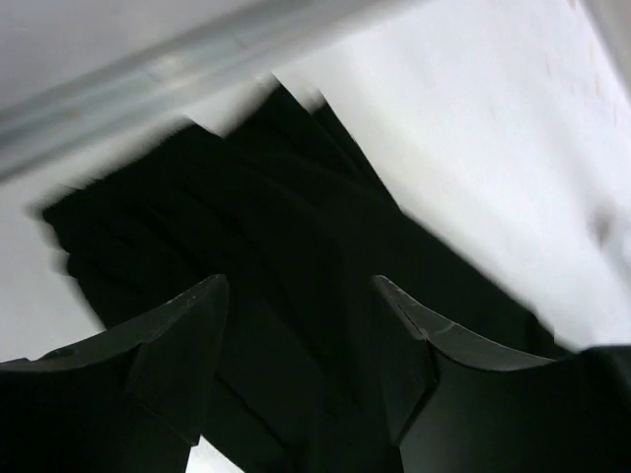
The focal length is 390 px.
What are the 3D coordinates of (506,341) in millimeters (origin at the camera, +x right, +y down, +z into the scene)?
(168, 89, 342)

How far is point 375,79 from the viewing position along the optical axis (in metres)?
0.324

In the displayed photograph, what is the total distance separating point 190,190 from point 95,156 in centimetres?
6.8

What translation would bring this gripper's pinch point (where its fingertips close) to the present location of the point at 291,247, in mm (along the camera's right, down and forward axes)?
(-14, -12, 140)

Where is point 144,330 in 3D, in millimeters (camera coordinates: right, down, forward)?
(-40, 21, 89)

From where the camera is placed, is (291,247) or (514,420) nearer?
(514,420)

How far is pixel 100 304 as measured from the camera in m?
0.261

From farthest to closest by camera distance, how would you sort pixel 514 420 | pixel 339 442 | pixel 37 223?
1. pixel 339 442
2. pixel 37 223
3. pixel 514 420

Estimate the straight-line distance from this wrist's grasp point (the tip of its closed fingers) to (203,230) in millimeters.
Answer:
151

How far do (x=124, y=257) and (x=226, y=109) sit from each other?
0.131 meters

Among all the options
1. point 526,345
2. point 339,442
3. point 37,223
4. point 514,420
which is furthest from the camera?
point 526,345

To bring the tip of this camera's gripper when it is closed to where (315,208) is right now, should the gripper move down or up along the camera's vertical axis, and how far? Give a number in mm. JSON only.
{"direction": "up", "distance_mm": 42}

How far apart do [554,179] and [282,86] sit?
27.4 cm

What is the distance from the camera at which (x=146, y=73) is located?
0.278 meters

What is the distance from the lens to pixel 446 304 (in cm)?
32.8

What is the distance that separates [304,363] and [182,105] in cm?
21.0

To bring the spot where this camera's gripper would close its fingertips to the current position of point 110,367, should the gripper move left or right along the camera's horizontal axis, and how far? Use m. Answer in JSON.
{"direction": "left", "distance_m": 0.029}

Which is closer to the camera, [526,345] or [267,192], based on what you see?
[267,192]

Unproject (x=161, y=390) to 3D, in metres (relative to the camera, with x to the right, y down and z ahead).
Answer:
(-0.035, 0.033, 0.084)

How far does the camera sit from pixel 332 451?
0.284 meters

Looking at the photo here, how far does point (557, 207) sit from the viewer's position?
0.370 m

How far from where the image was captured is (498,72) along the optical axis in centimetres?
35.9

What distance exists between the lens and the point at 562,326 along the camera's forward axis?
36.7cm

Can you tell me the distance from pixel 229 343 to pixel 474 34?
34.6 cm

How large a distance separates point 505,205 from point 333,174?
168mm

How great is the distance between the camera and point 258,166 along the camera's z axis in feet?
0.962
